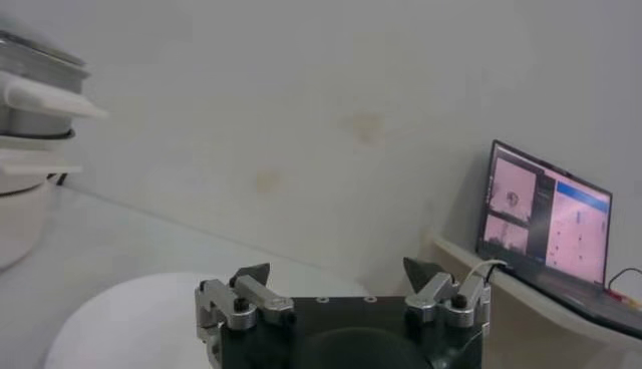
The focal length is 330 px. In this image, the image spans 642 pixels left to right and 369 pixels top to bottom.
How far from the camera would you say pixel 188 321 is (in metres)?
0.35

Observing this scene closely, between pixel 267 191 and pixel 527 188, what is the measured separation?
577 mm

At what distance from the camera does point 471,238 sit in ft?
2.62

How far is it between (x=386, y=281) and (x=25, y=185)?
66.3 cm

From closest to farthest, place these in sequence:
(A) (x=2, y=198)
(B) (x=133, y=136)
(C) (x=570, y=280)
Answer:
(A) (x=2, y=198), (B) (x=133, y=136), (C) (x=570, y=280)

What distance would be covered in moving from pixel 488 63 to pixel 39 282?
85.8 centimetres

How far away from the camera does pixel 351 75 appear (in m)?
0.68

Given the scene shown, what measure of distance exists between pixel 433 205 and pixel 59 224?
696 millimetres

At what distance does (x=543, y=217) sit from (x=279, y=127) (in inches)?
24.31

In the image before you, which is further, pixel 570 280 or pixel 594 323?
pixel 570 280

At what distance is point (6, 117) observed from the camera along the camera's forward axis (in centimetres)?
26.7

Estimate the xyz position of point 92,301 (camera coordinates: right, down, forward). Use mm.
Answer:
(-217, 105, 308)

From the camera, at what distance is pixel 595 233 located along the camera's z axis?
2.571 ft

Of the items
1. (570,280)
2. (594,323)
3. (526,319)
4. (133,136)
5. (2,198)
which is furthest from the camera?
(570,280)

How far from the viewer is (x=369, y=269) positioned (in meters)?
0.76

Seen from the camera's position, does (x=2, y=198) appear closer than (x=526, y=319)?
Yes

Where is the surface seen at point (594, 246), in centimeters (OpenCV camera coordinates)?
(63.4, 13.6, 77.5)

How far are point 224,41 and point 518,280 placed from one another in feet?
2.18

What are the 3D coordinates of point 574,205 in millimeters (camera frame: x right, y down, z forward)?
(589, 39, 779)

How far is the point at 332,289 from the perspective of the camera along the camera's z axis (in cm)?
65.2

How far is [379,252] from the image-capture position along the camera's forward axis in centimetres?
75.7

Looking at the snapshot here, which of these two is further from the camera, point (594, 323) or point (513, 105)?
point (513, 105)

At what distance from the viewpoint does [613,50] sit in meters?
0.79
